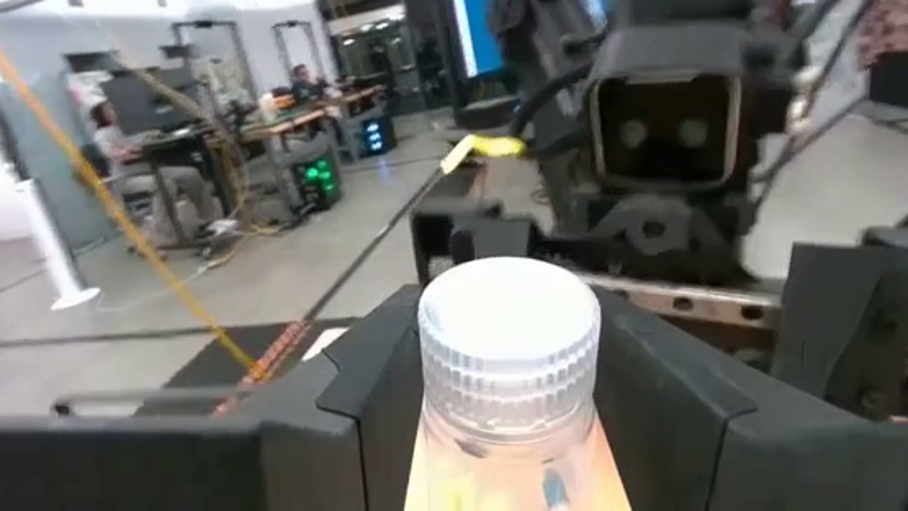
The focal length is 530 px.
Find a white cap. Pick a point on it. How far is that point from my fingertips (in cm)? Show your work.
Where the fingertips would meet: pixel (501, 314), depth ≈ 11.0 cm
White cap: pixel (507, 307), depth ≈ 9.5 cm
Forward = object depth - fingertip depth = 9.5 - 11.0 = -1.5 cm
Right of the fingertips ≈ 0.0 cm
Down from the fingertips ≈ -0.4 cm
Straight-line distance = √(forward² + right² + down²) = √((-1.5)² + 0.0² + (-0.4)²) = 1.6 cm
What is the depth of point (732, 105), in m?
0.164
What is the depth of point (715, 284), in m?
0.173
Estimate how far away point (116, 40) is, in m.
5.109
